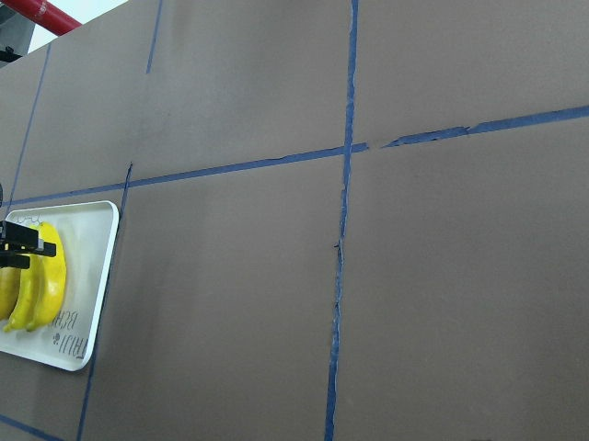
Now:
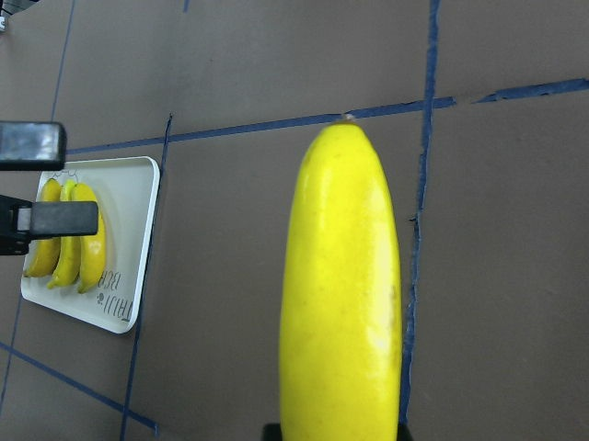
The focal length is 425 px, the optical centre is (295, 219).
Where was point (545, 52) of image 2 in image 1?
[433, 107]
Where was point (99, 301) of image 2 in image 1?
[55, 341]
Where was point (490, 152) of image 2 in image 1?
[396, 186]
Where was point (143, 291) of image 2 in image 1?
[98, 328]
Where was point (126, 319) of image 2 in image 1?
[81, 356]
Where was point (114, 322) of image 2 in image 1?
[68, 361]
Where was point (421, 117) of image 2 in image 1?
[342, 160]
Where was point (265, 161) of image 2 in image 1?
[214, 201]
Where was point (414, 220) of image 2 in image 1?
[338, 246]
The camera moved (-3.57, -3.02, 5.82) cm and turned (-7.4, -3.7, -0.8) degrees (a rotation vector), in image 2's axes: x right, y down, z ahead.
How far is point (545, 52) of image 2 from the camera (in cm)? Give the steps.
Same point in image 1: (433, 107)
Lens distortion: small
With the camera's turn undone = (433, 107) rotated by (7.4, 3.7, 0.8) degrees = (473, 45)
Disparity in x = 473 - 545 = -72 px
Pixels from centre = 473 - 295 = 178 px
Depth = (focal length * move right - pixels from centre * move ahead) / disparity = (425 * (-3.57) - 178 * 5.82) / (-72) = (-1517.25 - 1035.96) / (-72) = -2553.21 / (-72) = 35.5 cm
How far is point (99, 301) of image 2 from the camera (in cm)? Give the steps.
Same point in image 1: (55, 341)
Lens distortion: small
With the camera's turn undone = (55, 341) rotated by (7.4, 3.7, 0.8) degrees = (95, 277)
Disparity in y = 277 - 301 = -24 px
Pixels from centre = 277 - 219 = 58 px
Depth = (focal length * move down - pixels from centre * move ahead) / disparity = (425 * (-3.02) - 58 * 5.82) / (-24) = (-1283.5 - 337.56) / (-24) = -1621.06 / (-24) = 67.5 cm
